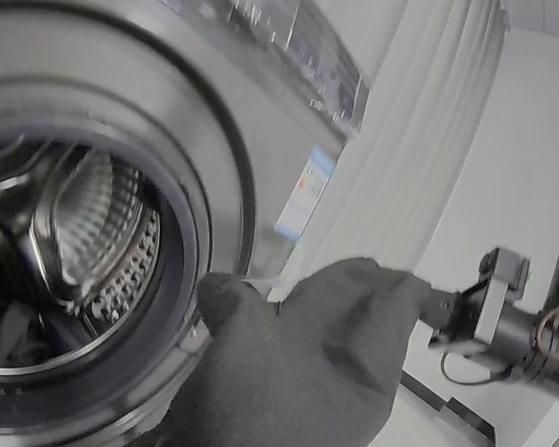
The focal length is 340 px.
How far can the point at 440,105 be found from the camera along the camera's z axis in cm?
175.3

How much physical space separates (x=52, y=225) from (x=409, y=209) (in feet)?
6.05

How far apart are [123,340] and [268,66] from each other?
346 millimetres

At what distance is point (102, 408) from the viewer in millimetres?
320

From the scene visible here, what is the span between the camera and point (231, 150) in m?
0.32

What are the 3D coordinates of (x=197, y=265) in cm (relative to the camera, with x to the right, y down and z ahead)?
(-8.5, 4.4, 34.5)

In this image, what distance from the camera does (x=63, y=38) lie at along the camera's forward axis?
17.7cm

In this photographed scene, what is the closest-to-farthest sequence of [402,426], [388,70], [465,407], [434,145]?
[388,70], [402,426], [434,145], [465,407]

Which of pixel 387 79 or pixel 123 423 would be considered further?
pixel 387 79

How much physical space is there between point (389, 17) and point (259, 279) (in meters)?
1.17

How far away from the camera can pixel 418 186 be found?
1.90 m

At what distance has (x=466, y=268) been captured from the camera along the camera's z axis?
2318 millimetres

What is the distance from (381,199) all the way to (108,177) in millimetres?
1310

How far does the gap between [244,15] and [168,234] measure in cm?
21.6

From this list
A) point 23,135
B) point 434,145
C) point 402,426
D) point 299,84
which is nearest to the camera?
point 23,135

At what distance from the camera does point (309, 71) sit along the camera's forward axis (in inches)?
13.30

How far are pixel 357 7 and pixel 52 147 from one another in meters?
1.01

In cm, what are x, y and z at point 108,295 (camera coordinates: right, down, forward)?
(-31.3, 13.4, 56.0)

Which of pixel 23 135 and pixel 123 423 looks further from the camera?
pixel 123 423

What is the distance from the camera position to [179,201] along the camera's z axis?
0.962 feet

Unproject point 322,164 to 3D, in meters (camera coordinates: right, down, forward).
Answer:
(0.055, -0.074, 0.432)

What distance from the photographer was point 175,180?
0.926 ft

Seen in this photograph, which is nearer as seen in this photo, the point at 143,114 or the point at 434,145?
the point at 143,114
